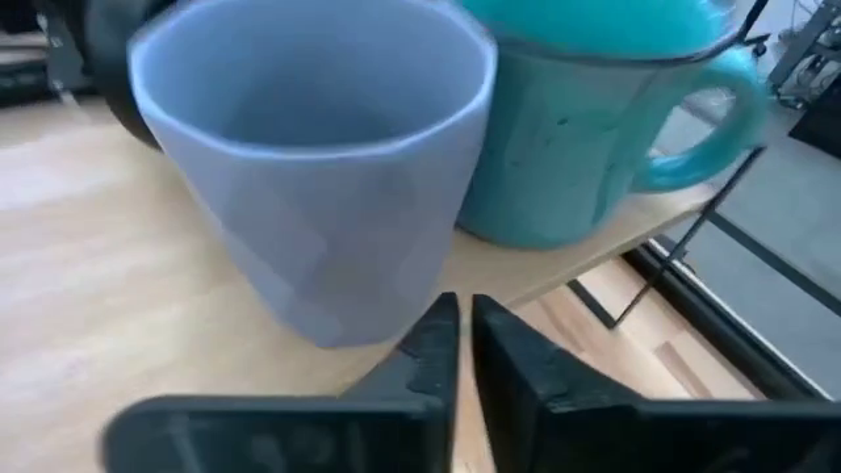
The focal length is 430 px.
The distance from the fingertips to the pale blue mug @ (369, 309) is 45 mm.
